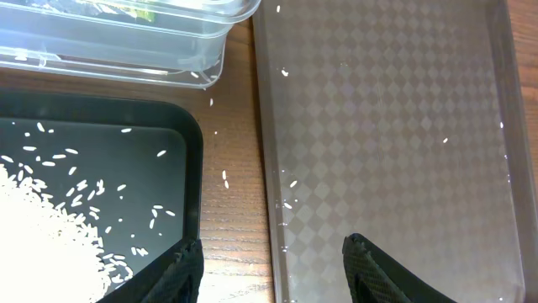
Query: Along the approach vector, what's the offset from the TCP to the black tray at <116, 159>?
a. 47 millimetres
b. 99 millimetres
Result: b.
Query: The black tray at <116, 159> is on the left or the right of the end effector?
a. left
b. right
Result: a.
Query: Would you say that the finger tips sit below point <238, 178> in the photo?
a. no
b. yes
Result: b.
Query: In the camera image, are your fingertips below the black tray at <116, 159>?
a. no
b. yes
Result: b.
